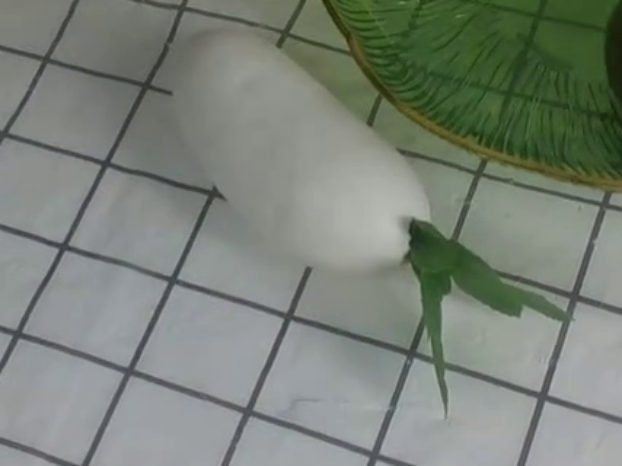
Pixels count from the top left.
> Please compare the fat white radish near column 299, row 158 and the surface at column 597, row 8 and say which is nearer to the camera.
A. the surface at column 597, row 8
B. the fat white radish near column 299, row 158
B
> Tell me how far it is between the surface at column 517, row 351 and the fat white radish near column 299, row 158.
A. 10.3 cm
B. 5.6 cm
A
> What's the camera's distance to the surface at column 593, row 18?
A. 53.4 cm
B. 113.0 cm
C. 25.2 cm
A
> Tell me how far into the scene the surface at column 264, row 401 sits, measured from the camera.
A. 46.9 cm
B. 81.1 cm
A
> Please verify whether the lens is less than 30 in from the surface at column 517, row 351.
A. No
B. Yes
B
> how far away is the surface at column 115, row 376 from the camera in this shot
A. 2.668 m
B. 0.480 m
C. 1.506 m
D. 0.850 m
B
